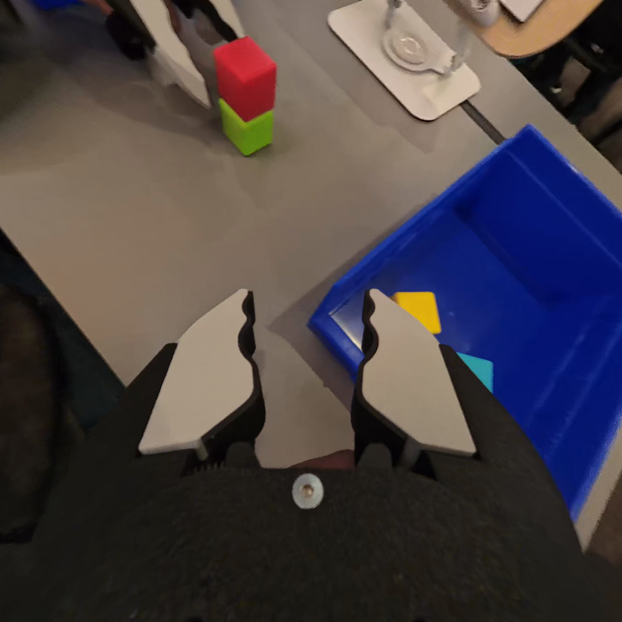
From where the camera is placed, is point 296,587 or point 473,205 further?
point 473,205

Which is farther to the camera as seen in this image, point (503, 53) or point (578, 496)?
point (503, 53)

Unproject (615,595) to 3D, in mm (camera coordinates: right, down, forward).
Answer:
(999, 932, 856)

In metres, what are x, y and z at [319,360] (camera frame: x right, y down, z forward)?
(0.009, 0.050, 0.264)

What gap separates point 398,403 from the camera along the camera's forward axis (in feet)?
0.23

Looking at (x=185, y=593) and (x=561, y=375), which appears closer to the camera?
(x=185, y=593)

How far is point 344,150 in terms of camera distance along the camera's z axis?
338 millimetres

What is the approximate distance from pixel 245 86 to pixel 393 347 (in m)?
0.27

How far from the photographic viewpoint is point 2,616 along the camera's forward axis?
241mm

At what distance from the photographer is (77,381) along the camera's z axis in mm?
314

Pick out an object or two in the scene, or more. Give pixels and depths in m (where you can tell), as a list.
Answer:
- green cube [247, 132]: 0.275 m
- yellow plastic cube [422, 311]
- white base plate [427, 97]: 0.390 m
- teal plastic cube [479, 370]
- blue plastic bin [336, 329]: 0.223 m
- red cube [245, 77]: 0.229 m

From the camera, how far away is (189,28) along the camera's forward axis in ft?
1.09

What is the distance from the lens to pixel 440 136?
14.97 inches

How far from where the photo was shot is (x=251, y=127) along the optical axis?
27.3cm

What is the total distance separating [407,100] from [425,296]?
1.042ft

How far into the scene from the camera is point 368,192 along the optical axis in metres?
0.33

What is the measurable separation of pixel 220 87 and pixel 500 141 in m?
0.41

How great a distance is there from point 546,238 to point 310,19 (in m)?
0.45
